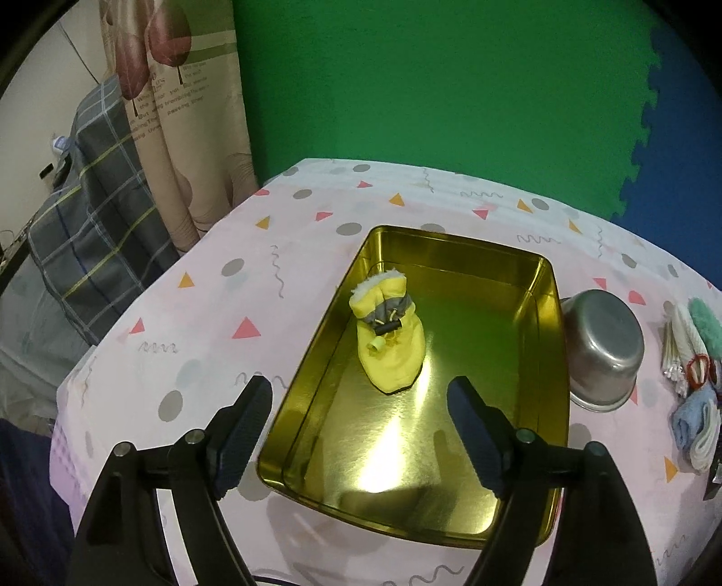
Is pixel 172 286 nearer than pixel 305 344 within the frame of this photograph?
No

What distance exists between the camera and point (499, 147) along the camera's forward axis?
36.1cm

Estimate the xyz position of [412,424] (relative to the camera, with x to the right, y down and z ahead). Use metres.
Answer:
(0.039, 0.086, 0.187)

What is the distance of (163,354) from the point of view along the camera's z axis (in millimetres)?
243

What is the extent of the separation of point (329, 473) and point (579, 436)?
0.659ft

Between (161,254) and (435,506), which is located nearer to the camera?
(435,506)

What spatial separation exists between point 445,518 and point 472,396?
0.117 meters

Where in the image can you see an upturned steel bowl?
(605, 347)

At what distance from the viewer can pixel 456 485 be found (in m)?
0.153

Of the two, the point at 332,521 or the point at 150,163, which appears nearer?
the point at 332,521

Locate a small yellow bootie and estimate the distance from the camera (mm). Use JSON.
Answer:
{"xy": [391, 341], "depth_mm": 211}

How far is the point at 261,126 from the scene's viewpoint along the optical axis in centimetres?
53.2

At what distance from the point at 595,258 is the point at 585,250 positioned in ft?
0.060

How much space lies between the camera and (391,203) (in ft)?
1.231

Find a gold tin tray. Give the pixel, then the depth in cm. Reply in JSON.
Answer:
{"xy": [546, 325], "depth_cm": 19.6}

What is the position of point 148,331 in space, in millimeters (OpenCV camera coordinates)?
(-257, 30, 266)

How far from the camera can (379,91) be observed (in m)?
0.381

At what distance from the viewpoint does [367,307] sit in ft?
0.705

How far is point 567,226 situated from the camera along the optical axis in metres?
0.317

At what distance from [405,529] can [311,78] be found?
26.14 inches
